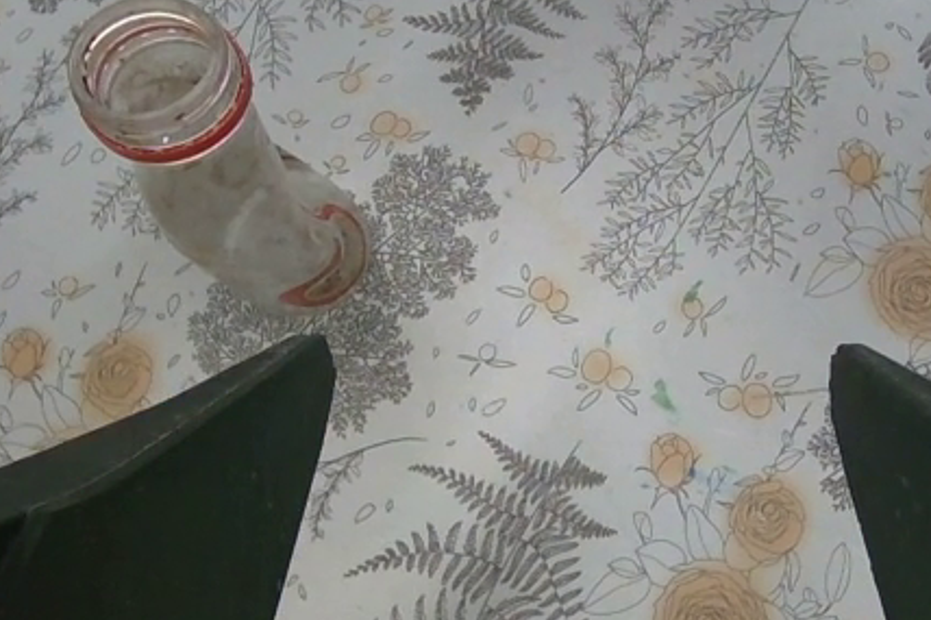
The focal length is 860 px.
### Would shifting the gripper slightly rightward, as seen by the camera, bring it nearer to the bottle at column 159, row 77?
no

### As seen from the camera, a string stretched from the gripper to the bottle at column 159, row 77 would run in which direction, right or left?
left

